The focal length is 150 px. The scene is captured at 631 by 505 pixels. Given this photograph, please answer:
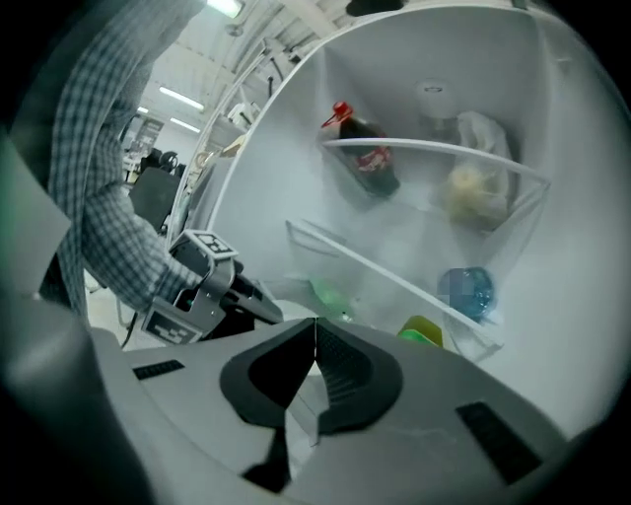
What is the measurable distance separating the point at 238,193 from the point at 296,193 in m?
0.13

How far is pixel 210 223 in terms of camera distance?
235mm

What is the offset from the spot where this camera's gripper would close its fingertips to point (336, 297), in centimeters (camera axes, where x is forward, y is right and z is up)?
(28.5, 6.1, -8.0)

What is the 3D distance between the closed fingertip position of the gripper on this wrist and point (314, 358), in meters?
0.03

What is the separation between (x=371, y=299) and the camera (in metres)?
0.44

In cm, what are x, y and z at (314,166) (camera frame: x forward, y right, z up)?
(31.4, -0.6, 18.8)

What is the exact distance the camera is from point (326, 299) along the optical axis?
1.290 feet

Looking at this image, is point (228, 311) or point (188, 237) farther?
point (228, 311)

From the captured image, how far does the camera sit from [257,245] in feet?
1.01

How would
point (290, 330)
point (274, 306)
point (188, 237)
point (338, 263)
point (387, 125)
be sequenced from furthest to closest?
1. point (338, 263)
2. point (387, 125)
3. point (274, 306)
4. point (188, 237)
5. point (290, 330)

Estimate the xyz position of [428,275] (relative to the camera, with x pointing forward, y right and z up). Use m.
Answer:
(0.350, 0.307, -0.075)

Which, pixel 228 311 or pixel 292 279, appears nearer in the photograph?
pixel 228 311

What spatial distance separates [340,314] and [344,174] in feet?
1.26

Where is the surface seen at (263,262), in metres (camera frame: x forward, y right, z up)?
(0.338, -0.125, -0.034)

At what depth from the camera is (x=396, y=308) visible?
389 millimetres

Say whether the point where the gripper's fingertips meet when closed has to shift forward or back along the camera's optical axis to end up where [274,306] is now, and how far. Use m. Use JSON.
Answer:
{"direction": "forward", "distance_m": 0.112}

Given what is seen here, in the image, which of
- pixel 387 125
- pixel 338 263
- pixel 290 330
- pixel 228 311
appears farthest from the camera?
pixel 338 263

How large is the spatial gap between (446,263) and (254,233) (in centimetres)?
48.1

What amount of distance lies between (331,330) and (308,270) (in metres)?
0.38

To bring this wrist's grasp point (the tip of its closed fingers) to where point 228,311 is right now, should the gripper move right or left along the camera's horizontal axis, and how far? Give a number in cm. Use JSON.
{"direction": "left", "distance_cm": 11.1}

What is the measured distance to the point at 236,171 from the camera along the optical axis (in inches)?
8.64

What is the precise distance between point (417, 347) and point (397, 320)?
40.1cm

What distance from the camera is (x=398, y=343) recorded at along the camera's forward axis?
6.5cm

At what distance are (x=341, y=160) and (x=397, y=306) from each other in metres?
0.44

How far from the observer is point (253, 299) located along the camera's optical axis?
18.5 centimetres

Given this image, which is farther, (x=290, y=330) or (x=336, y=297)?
(x=336, y=297)

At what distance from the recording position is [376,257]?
1.504ft
